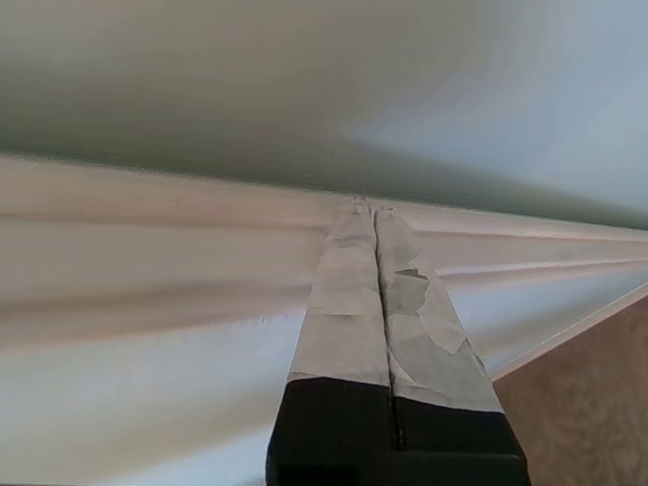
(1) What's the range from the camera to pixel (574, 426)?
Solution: About 79 centimetres
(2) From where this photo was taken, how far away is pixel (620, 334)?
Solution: About 75 centimetres
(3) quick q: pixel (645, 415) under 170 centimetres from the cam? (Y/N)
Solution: Y
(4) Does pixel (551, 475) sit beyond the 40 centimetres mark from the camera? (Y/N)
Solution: Y
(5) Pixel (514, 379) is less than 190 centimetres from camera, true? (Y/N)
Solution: Y
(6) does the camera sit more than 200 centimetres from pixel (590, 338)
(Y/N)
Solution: N
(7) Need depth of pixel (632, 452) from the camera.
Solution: About 73 centimetres
